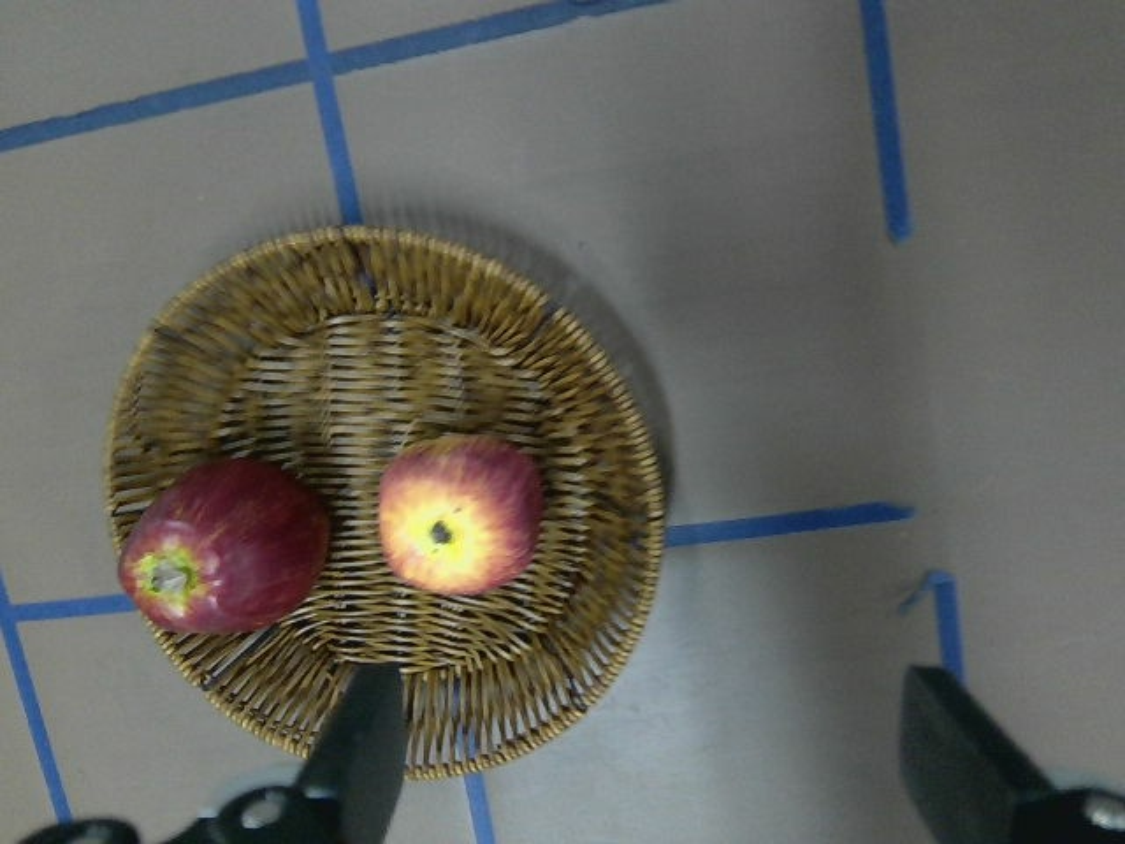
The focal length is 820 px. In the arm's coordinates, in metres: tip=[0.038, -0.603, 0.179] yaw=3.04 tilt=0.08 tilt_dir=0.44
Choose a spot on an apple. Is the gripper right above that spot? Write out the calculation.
Apple: pixel (459, 493)
Where the gripper would land: (646, 386)
Error right in the picture ~ -0.072 m
Error up in the picture ~ -0.028 m
Picture right, in the arm's axes = (cos(yaw), sin(yaw)) = (cos(3.04), sin(3.04)) = (-0.995, 0.101)
Picture up, in the arm's axes = (-sin(yaw), cos(yaw)) = (-0.101, -0.995)
Move = error right * picture right + error up * picture up = -0.072 * (-0.995, 0.101) + (-0.028) * (-0.101, -0.995) = (0.074, 0.021) m
Target = tip + move = (0.038, -0.603) + (0.074, 0.021) = (0.112, -0.582) m
Distance to move = sqrt(0.074**2 + 0.021**2) = 0.077 m
Lined up (within 0.02 m)? 0.077 >= 0.02, so no
